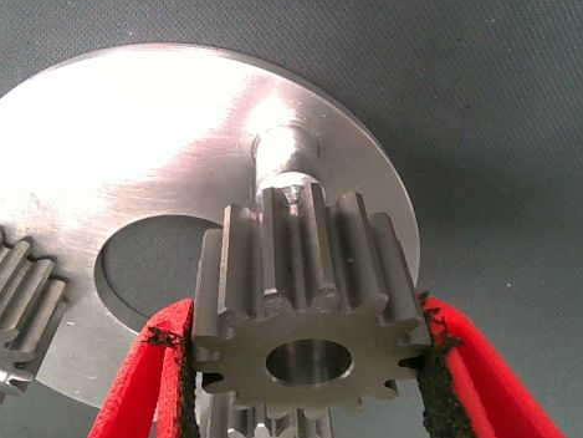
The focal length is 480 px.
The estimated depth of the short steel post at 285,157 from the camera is 10.6 cm.
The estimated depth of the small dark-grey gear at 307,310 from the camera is 7.6 cm.
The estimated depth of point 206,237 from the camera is 9.2 cm.
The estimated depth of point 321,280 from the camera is 7.4 cm.
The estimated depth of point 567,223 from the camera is 14.4 cm.
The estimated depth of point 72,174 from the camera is 11.7 cm.
